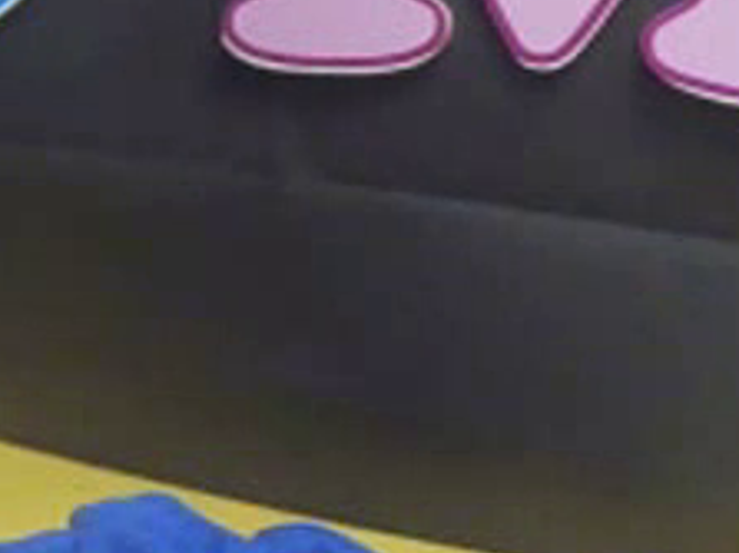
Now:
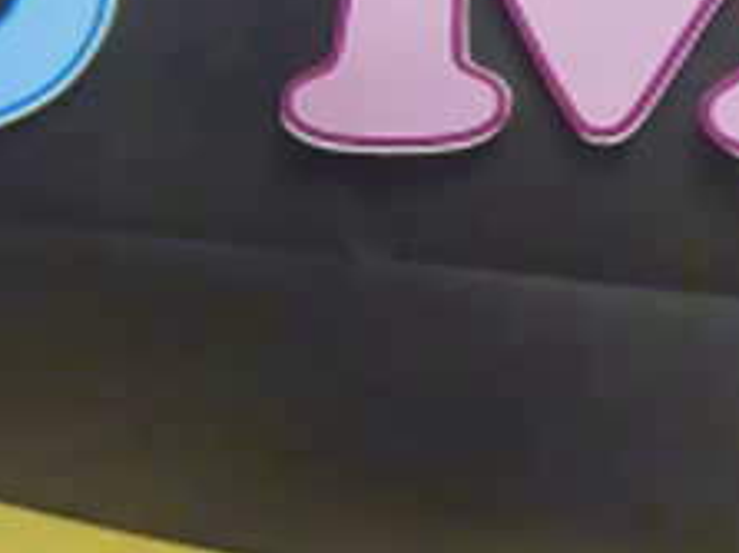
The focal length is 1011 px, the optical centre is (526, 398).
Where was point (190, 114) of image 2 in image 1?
[133, 32]
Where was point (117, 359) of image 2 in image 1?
[48, 276]
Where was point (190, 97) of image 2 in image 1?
[135, 16]
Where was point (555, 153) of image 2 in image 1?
[491, 79]
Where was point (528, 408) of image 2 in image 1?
[448, 338]
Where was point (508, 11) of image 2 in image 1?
out of view
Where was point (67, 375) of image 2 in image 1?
out of view
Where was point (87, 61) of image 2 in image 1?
out of view
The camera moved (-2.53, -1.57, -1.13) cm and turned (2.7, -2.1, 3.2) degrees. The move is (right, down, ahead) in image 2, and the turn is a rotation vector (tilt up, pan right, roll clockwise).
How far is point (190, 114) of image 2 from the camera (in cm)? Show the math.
Match in image 1: (133, 32)
Lens distortion: too large to triangulate
Estimated depth ≈ 54.3 cm
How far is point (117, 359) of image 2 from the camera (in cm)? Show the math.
Match in image 1: (48, 276)
Lens distortion: too large to triangulate
Estimated depth ≈ 63.0 cm
